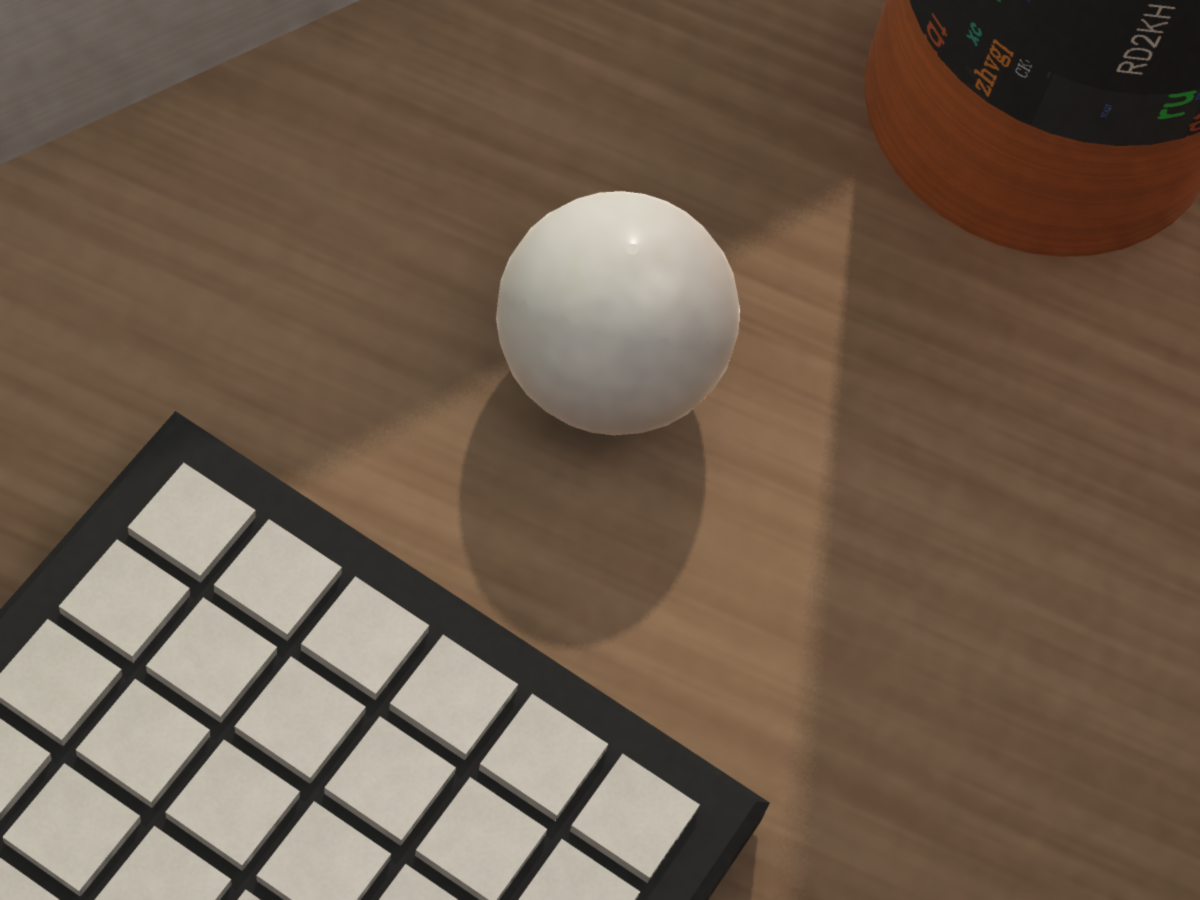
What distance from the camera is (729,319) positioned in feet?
1.532

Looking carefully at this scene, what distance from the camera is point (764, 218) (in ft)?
1.698

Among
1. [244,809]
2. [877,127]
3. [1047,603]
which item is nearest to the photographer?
[244,809]

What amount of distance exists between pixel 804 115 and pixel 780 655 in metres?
0.122

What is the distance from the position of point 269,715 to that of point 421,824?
32 millimetres

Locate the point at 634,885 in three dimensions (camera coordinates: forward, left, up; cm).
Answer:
(43.5, -0.6, -7.4)

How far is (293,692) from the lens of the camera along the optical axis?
0.441m

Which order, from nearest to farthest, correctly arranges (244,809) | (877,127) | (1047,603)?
(244,809) < (1047,603) < (877,127)

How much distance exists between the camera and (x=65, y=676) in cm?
43.8

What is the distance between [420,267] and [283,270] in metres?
0.027

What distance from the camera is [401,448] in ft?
1.589

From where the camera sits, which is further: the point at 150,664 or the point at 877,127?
the point at 877,127

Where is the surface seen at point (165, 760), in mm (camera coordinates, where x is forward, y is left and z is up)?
(433, 74, -53)

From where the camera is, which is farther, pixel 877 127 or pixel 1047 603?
pixel 877 127

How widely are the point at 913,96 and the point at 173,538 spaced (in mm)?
171

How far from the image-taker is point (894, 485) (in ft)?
1.614

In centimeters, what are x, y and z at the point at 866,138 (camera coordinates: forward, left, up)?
(53.0, -5.5, 6.5)

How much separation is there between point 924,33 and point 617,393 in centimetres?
9.8

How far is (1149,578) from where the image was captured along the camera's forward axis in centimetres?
48.9

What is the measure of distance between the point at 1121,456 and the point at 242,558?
17.4cm

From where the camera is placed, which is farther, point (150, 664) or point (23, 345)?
point (23, 345)

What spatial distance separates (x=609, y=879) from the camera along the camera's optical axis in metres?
0.431

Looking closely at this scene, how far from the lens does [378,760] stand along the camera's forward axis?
0.437 m
